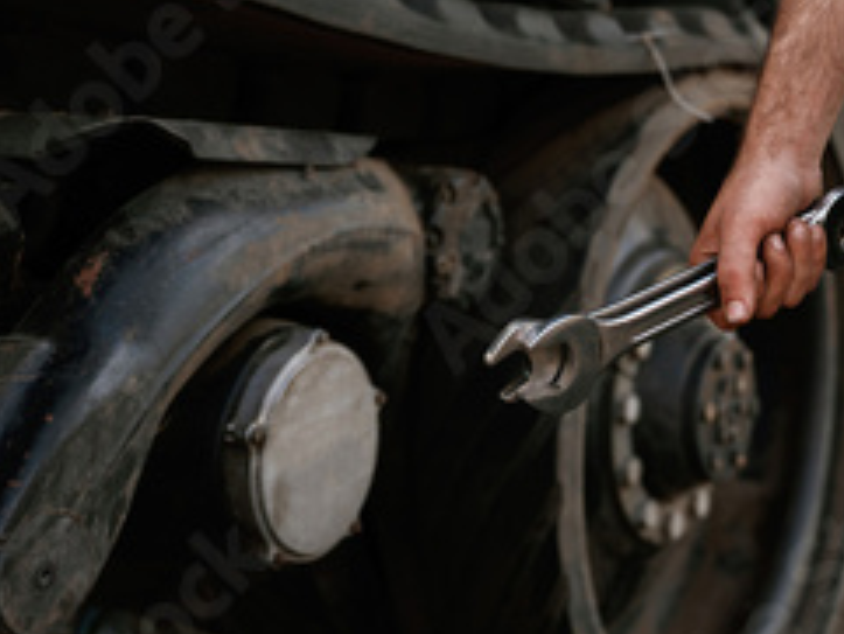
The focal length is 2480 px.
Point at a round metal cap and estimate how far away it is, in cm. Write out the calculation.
Pixel: (299, 443)
Endpoints: (295, 558), (302, 327)
Apparent span = sqrt((302 - 295)^2 + (558 - 327)^2) = 231 px
True span: about 17.6 cm
Distance from the camera = focal length * true span / apparent span = 2480 * 17.6 / 231 = 189.0 cm
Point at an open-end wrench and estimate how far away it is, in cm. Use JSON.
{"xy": [642, 317], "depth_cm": 160.6}
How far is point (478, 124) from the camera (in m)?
2.393
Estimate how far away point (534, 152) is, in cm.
235.7
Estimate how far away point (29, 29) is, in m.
1.817
